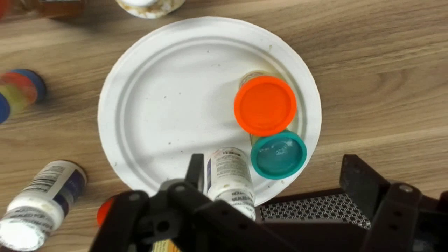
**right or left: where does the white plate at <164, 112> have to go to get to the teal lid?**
right

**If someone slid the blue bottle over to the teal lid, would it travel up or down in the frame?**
down

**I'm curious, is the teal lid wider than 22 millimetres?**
yes

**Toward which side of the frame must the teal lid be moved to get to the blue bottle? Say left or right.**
left

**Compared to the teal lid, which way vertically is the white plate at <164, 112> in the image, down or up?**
up

